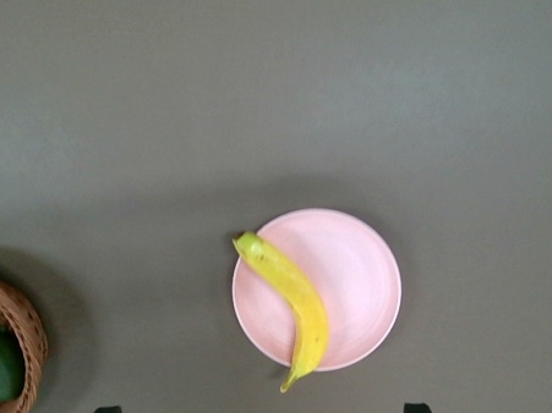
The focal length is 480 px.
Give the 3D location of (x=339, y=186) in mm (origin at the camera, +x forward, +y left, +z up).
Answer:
(550, -74, 23)

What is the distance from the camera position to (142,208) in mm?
578

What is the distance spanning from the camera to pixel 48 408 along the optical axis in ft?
2.067

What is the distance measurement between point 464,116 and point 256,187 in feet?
0.812

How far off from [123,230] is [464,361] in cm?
45.0

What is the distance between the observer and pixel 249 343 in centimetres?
58.9

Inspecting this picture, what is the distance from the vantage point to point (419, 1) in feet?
1.688

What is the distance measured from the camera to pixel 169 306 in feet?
1.942

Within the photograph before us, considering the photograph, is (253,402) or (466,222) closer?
(466,222)

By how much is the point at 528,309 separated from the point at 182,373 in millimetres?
437

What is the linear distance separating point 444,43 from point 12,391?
0.636 metres

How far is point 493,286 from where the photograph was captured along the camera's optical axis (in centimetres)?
54.7

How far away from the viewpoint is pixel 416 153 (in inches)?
21.10

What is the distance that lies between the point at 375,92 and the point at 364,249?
0.178 metres

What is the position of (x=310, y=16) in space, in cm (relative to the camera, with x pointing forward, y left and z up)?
(52.8, -3.8, 20.6)

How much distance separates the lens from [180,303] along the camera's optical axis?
0.590 m

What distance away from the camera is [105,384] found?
0.617 m

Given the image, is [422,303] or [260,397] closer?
[422,303]

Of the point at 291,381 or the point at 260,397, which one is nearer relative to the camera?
the point at 291,381

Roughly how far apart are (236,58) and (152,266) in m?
0.268

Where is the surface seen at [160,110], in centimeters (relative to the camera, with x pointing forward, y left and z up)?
(55.9, 13.2, 11.0)
